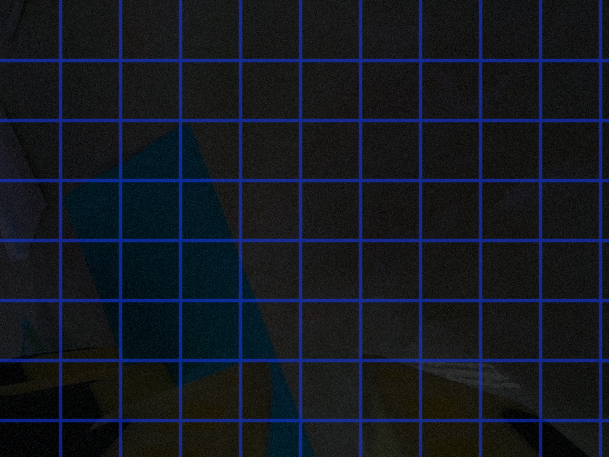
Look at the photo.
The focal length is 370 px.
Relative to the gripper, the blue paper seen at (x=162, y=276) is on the left.
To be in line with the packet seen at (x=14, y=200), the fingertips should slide 9 inches left.
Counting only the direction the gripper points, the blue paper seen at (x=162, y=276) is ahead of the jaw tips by 3 inches.
